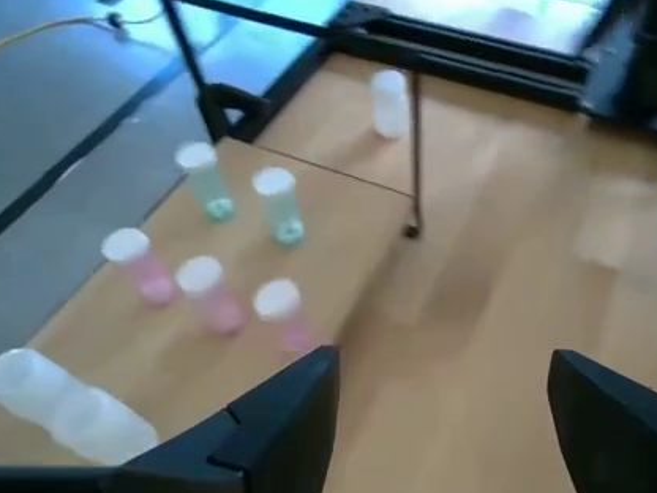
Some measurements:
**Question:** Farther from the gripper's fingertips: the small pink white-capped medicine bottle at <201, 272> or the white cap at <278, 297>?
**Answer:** the small pink white-capped medicine bottle

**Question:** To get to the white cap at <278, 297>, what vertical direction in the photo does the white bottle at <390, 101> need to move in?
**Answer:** down

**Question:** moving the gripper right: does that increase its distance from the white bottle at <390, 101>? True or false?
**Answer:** true

